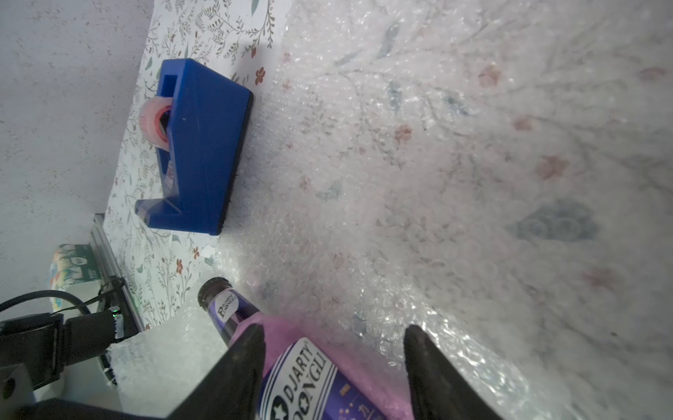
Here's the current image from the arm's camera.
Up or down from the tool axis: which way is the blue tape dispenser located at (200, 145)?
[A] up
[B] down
[A] up
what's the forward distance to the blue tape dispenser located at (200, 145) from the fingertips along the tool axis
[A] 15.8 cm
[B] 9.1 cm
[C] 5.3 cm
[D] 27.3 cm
[A] 15.8 cm
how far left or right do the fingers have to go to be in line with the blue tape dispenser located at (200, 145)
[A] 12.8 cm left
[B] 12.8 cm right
[A] 12.8 cm left
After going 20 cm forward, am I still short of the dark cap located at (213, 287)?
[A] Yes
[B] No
[B] No
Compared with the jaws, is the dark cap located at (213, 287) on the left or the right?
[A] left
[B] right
[A] left
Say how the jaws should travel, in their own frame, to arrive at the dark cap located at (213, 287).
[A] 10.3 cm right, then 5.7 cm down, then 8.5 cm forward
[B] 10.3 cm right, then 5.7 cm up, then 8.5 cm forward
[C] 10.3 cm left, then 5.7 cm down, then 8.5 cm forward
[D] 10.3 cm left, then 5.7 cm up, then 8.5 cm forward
[C] 10.3 cm left, then 5.7 cm down, then 8.5 cm forward
